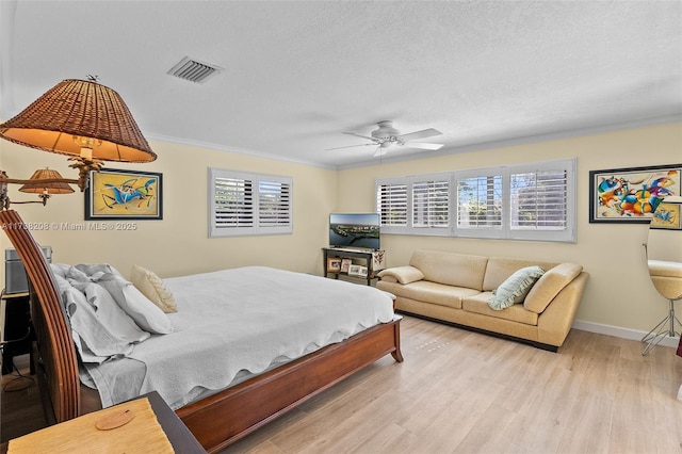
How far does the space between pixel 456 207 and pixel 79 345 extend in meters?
4.74

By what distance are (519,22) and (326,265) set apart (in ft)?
15.6

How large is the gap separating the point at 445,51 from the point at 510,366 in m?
2.83

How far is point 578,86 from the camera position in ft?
8.98

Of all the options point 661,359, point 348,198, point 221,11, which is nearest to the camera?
point 221,11

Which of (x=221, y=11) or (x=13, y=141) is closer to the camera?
(x=13, y=141)

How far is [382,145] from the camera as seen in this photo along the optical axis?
3.85m

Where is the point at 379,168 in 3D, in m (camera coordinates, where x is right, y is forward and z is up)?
(0.71, 6.02, 1.06)

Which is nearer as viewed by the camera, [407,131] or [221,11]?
[221,11]

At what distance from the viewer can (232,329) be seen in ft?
6.83

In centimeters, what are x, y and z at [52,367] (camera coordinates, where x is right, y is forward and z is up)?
(-125, 143, -61)

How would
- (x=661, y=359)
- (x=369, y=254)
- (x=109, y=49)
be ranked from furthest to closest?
(x=369, y=254) → (x=661, y=359) → (x=109, y=49)

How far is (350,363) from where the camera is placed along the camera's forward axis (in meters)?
2.72

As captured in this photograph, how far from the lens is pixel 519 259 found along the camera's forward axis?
4410 millimetres

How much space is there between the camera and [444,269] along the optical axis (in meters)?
4.94

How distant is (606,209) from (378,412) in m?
3.57

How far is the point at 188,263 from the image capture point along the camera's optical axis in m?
4.56

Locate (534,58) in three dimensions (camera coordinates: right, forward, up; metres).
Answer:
(1.33, 2.26, 1.16)

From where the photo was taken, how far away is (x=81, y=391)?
1497 mm

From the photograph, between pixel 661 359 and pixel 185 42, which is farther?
pixel 661 359

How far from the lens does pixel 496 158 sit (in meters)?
4.70

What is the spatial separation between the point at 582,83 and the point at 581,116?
104cm

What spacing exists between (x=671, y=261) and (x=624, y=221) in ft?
1.90
